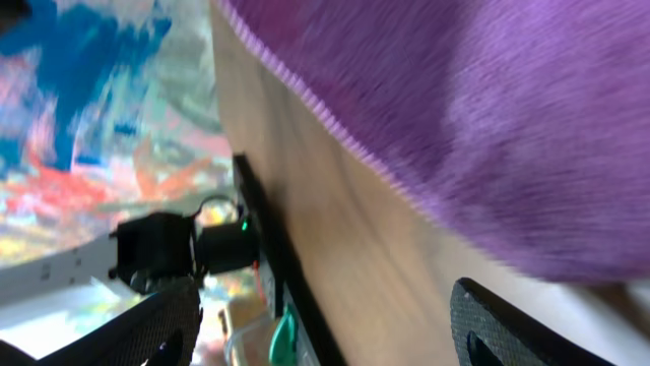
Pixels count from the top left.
**Question:** how much further does the gripper need to advance to be level with the purple cloth at pixel 481,95
(in millimeters) Tell me briefly.
**Answer:** The purple cloth at pixel 481,95 is 38 mm ahead.

**Question:** Tell me the sideways offset of the purple cloth at pixel 481,95 relative to the end effector. (in millimeters) Tell me briefly.
**Answer:** Just about 52 mm right.

**Question:** Vertical misalignment, gripper frame, to the purple cloth at pixel 481,95: how much and which way? (in millimeters) Tell me briefly.
**Answer:** Around 52 mm up, I think.

